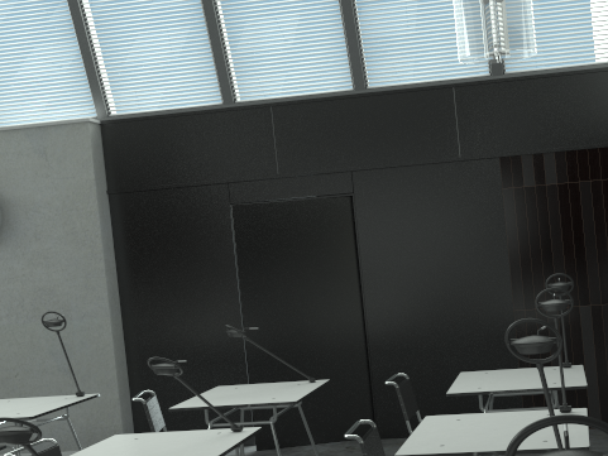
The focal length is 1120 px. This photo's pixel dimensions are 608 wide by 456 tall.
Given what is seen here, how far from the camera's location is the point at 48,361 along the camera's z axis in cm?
849

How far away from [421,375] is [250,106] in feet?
7.68

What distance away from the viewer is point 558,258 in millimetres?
7856

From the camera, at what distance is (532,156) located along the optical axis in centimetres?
790

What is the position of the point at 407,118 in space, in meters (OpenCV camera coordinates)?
(0.75, -0.79, 8.10)

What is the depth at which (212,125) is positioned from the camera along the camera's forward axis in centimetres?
842

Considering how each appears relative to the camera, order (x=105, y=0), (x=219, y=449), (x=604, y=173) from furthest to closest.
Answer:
(x=105, y=0) > (x=604, y=173) > (x=219, y=449)

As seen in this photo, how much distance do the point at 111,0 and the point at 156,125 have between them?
0.95m

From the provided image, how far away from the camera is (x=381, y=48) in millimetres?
8099

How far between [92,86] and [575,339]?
4014mm

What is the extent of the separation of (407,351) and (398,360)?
9 centimetres

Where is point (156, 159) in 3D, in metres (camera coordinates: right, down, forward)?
(-1.10, -0.51, 8.51)

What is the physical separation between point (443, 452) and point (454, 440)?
246 mm

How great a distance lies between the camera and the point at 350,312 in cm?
824

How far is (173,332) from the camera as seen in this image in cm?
850

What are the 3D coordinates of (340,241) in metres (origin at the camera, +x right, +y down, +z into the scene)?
(0.27, 0.10, 8.24)

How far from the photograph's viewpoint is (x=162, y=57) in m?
8.38

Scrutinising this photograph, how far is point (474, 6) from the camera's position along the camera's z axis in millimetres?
5096

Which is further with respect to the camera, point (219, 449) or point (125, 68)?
point (125, 68)

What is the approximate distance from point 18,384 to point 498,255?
3.74m

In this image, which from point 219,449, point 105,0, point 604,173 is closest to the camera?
point 219,449

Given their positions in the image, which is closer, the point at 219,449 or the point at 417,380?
the point at 219,449

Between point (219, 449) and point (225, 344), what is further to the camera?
point (225, 344)
